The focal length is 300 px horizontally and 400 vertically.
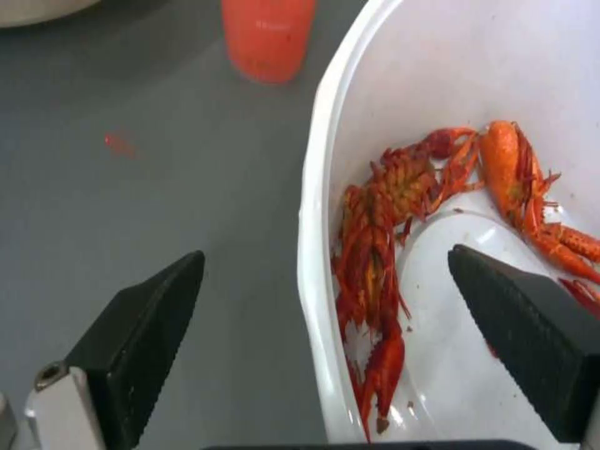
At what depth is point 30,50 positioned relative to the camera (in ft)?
0.580

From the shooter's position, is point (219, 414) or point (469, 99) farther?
point (469, 99)

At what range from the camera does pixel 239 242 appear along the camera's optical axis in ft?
0.535

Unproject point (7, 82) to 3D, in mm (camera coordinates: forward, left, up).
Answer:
(168, 165, 61)

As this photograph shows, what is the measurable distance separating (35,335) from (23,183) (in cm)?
6.1

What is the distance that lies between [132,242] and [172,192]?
0.092 feet

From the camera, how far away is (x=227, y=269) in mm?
157

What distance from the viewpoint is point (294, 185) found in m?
0.179

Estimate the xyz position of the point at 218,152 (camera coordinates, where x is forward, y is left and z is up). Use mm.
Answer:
(177, 49, 33)

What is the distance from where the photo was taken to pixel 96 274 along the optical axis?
0.146m

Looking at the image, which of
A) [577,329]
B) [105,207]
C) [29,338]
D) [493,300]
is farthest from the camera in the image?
[105,207]

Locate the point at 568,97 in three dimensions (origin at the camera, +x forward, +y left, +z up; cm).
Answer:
(16.8, -15.0, 5.5)

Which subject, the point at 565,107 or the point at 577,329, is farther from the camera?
the point at 565,107

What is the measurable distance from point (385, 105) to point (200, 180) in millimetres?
103

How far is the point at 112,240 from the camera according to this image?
5.97 inches

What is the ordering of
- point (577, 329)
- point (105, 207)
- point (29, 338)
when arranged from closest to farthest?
point (577, 329)
point (29, 338)
point (105, 207)

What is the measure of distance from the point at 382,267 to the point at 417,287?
0.093 feet

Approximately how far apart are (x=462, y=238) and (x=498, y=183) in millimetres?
33

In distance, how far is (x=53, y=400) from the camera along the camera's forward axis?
6.2 centimetres

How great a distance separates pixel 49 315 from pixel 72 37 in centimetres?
13.0

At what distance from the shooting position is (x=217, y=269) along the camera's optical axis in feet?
0.514

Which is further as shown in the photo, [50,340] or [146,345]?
[50,340]

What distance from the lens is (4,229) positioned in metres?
0.145
